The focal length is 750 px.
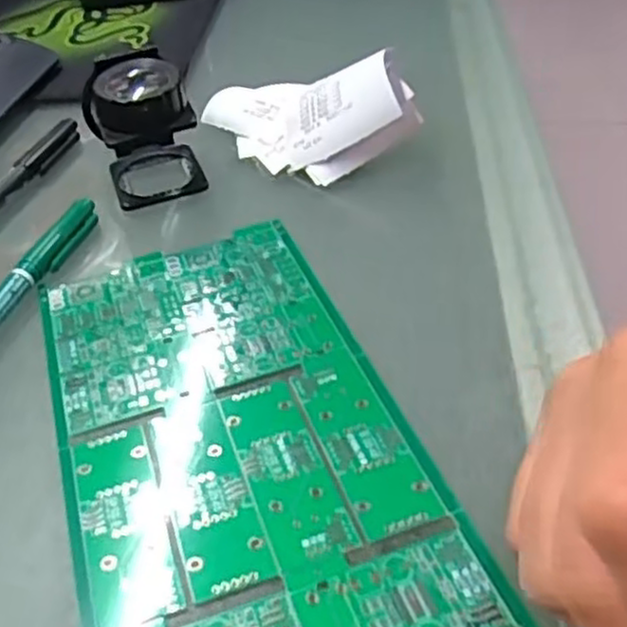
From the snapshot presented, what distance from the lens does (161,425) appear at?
234 mm

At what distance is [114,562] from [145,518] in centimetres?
1.4

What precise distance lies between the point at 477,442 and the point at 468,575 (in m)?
0.042

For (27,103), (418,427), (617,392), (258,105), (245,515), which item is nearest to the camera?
(617,392)

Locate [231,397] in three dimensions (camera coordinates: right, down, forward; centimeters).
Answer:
(-2.6, 2.6, 24.1)

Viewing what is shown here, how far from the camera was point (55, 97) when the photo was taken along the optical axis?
0.410 m

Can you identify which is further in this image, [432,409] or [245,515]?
[432,409]

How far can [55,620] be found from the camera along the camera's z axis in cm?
19.3

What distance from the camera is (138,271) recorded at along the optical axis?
0.288m

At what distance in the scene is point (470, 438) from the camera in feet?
0.762

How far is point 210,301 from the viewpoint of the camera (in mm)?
274

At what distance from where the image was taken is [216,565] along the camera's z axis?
0.202 metres

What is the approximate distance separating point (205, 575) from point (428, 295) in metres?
0.127

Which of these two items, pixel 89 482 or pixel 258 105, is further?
pixel 258 105

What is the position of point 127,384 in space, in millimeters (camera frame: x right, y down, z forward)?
(-61, 23, 247)

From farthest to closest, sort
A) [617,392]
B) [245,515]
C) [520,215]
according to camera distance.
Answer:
[520,215] > [245,515] > [617,392]

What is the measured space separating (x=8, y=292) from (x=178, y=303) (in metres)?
0.065

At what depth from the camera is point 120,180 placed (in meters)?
0.340

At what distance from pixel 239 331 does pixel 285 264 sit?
38mm

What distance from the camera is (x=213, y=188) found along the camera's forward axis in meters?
0.329

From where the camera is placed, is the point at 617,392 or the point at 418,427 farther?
the point at 418,427

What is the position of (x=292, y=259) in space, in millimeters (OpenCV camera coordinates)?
(-8, -21, 288)

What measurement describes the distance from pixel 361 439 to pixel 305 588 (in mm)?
47
